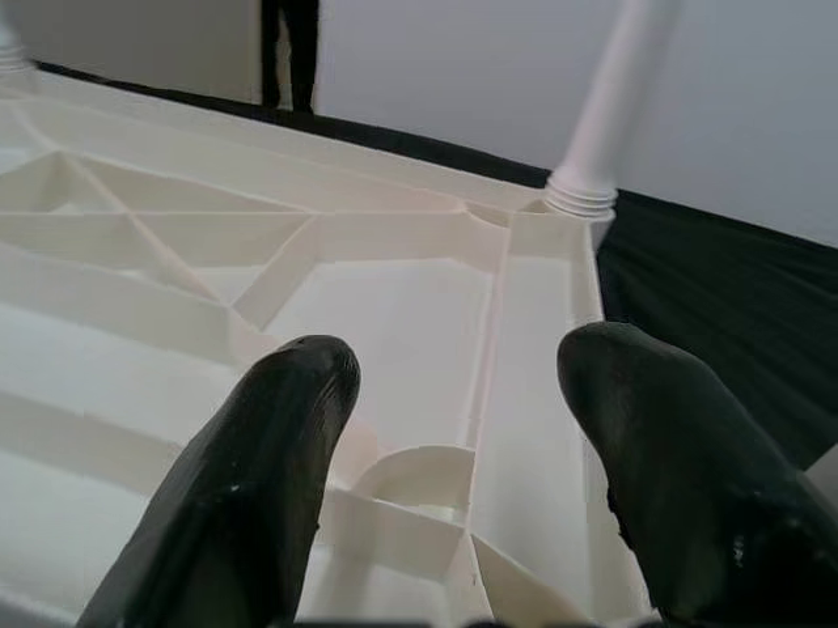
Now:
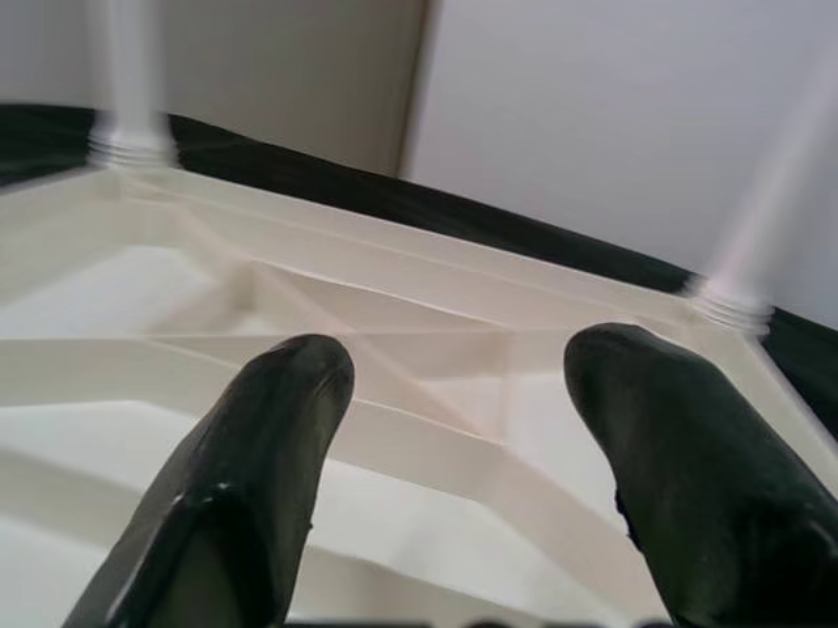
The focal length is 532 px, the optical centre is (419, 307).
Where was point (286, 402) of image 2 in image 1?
on the gripper
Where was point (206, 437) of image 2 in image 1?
on the gripper
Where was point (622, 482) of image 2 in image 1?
on the gripper
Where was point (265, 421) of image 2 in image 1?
on the gripper
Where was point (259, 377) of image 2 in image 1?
on the gripper
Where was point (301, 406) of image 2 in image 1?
on the gripper
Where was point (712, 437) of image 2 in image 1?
on the gripper
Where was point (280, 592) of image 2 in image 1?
on the gripper
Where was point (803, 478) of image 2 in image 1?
on the gripper
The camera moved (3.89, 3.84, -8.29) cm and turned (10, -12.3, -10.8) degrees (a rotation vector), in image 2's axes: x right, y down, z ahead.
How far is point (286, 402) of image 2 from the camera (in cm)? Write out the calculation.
In image 1: it moves with the camera, so can't triangulate
Depth ~ 7.2 cm
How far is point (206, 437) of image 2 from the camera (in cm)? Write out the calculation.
In image 1: it moves with the camera, so can't triangulate
Depth ~ 6.5 cm
